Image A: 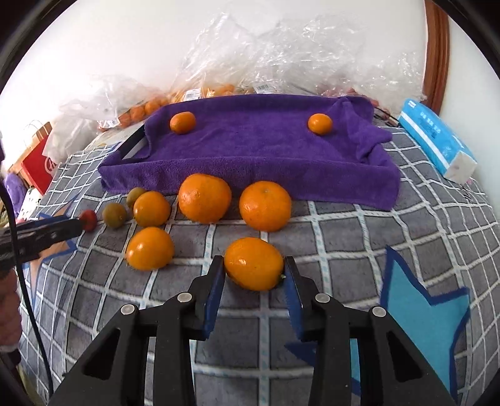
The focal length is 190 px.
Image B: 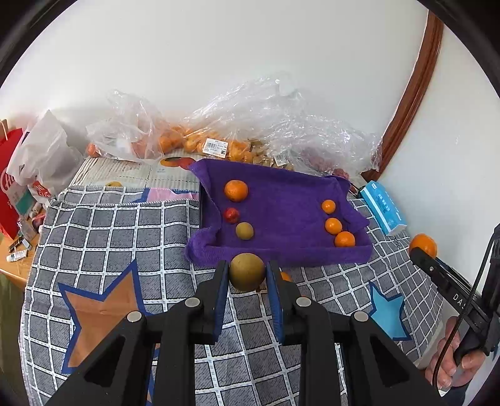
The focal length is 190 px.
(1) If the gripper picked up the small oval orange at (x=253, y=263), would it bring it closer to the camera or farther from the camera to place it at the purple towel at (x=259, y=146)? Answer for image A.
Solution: farther
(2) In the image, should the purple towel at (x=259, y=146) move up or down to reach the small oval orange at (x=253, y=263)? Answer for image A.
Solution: down
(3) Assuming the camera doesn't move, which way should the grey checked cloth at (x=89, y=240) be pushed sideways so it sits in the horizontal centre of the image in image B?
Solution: right
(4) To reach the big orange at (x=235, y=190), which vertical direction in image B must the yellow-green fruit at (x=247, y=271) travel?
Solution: up
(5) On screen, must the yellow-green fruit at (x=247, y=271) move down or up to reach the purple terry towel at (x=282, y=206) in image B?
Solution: up
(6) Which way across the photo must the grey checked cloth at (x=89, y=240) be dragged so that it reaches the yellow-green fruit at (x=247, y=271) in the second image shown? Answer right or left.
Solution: right
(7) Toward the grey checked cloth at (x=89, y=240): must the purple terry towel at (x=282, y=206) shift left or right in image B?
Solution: left
